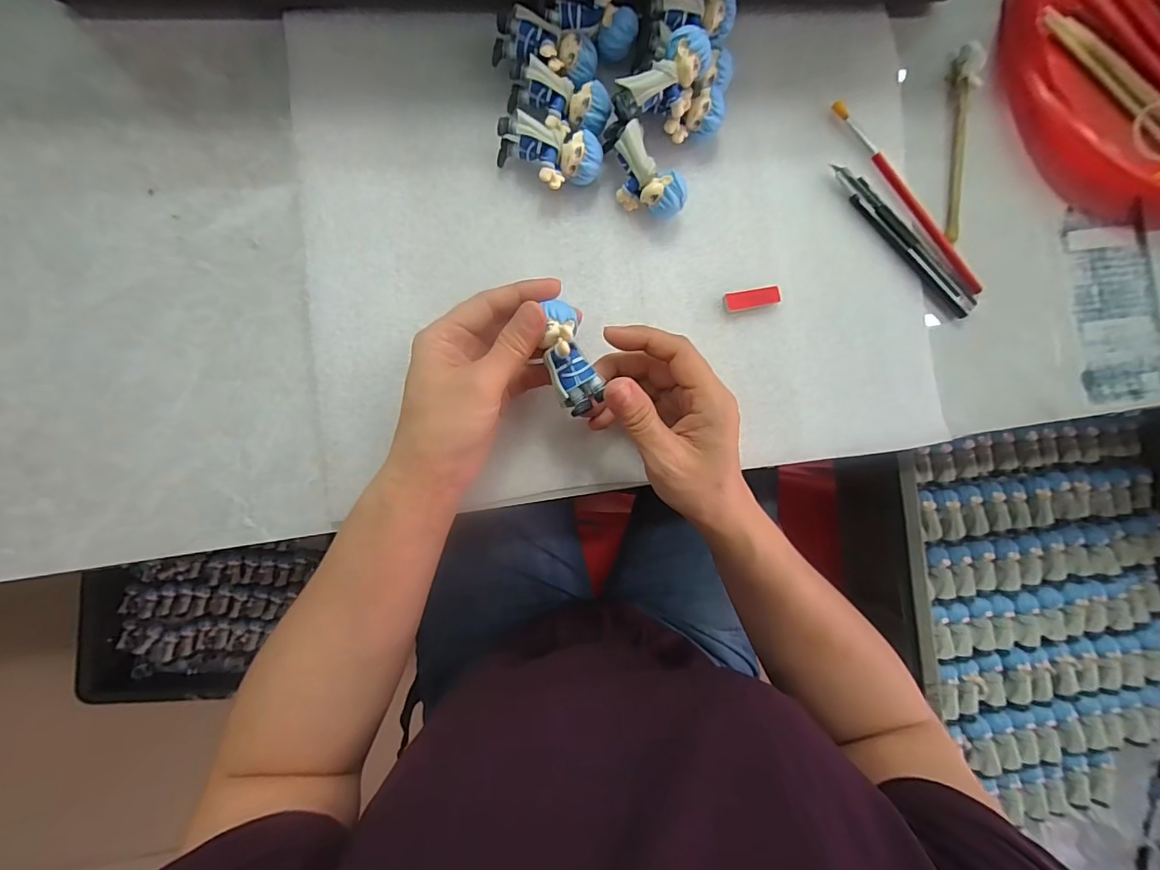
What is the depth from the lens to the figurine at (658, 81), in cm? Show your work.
Edges: (681, 27), (634, 119)
Real size across the line of sight ≈ 6.1 cm
Size in pixels = √((681 - 634)² + (119 - 27)²) = 103 px
Focal length ≈ 490 px
Depth = focal length · real size / size in pixels = 490 · 6.1 / 103 = 29.0 cm
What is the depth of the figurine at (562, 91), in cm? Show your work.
Edges: (517, 79), (610, 114)
Real size across the line of sight ≈ 6.1 cm
Size in pixels = √((610 - 517)² + (114 - 79)²) = 99 px
Depth = focal length · real size / size in pixels = 490 · 6.1 / 99 = 30.2 cm
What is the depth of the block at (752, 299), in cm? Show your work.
Edges: (724, 304), (780, 294)
Real size across the line of sight ≈ 3.8 cm
Size in pixels = √((780 - 724)² + (304 - 294)²) = 57 px
Depth = focal length · real size / size in pixels = 490 · 3.8 / 57 = 32.7 cm
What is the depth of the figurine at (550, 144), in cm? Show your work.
Edges: (497, 133), (602, 167)
Real size across the line of sight ≈ 6.8 cm
Size in pixels = √((602 - 497)² + (167 - 133)²) = 110 px
Depth = focal length · real size / size in pixels = 490 · 6.8 / 110 = 30.3 cm
